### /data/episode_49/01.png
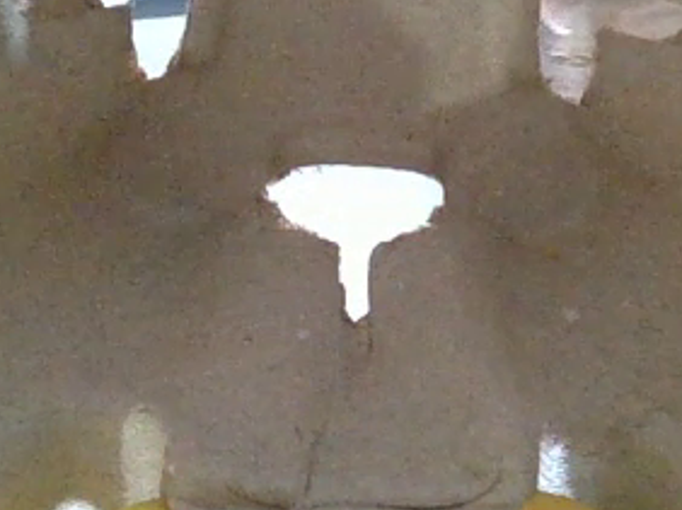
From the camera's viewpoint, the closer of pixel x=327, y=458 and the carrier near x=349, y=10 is pixel x=327, y=458.
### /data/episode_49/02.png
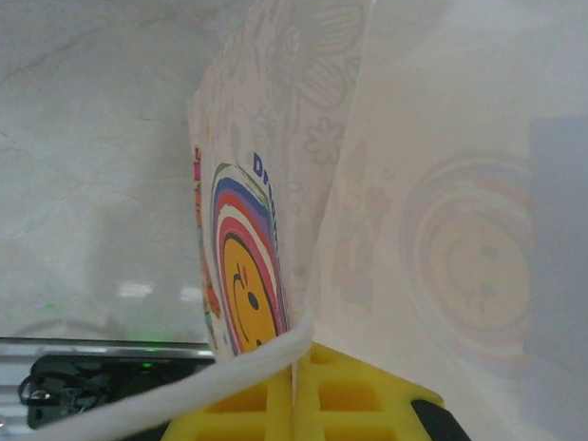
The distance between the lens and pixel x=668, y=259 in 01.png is 10.3 cm.
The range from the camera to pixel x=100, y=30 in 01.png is 10.1 cm.
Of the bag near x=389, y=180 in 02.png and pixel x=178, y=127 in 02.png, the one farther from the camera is pixel x=178, y=127 in 02.png.
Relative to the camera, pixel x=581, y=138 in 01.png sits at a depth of 11.6 cm.
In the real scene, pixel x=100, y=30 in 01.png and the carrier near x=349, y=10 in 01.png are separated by 3.1 cm, point to point.
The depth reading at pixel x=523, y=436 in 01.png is 9.1 cm.
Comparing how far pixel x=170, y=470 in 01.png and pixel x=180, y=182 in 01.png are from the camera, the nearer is pixel x=170, y=470 in 01.png.
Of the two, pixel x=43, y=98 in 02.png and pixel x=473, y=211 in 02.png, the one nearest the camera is pixel x=473, y=211 in 02.png.
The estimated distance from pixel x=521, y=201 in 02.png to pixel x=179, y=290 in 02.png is 29.7 cm.
